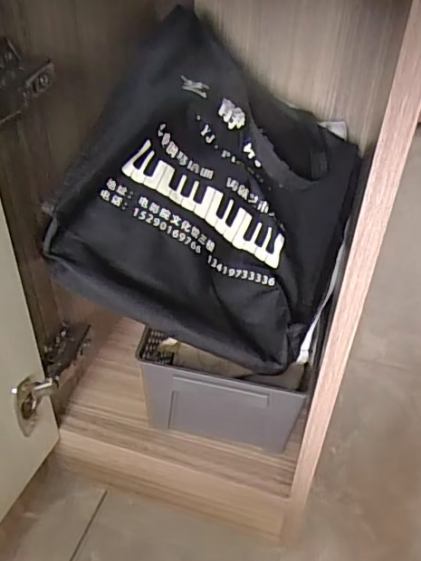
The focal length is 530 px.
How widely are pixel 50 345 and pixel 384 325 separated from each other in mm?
527

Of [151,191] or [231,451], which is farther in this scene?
[231,451]

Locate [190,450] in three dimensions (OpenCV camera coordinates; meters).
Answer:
(-0.020, 0.173, 0.544)

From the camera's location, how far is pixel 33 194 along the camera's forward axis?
1.424 ft

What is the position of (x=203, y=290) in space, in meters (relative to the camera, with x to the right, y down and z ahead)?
(-0.007, 0.008, 0.486)

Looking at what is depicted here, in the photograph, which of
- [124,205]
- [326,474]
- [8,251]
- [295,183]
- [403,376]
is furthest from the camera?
[403,376]

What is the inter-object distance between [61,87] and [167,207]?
13.3 cm

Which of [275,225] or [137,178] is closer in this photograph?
[137,178]

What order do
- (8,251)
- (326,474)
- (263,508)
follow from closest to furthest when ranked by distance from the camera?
(8,251) → (263,508) → (326,474)

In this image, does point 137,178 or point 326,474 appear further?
point 326,474

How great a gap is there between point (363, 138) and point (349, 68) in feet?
0.365

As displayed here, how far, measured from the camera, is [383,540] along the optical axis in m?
0.577

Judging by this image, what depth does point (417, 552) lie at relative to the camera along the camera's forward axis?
1.863ft

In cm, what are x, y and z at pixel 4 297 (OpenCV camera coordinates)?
(-16.0, 1.3, 41.5)

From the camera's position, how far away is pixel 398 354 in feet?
2.551

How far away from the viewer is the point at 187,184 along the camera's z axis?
1.676 ft

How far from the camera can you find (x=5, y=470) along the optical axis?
1.562 ft

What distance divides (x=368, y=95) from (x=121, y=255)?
17.58 inches

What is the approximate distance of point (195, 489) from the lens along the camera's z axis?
55.1cm

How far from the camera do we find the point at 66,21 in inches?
16.47

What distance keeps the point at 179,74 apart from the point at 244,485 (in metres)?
0.416

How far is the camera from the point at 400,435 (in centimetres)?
67.5

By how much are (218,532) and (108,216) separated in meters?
0.360
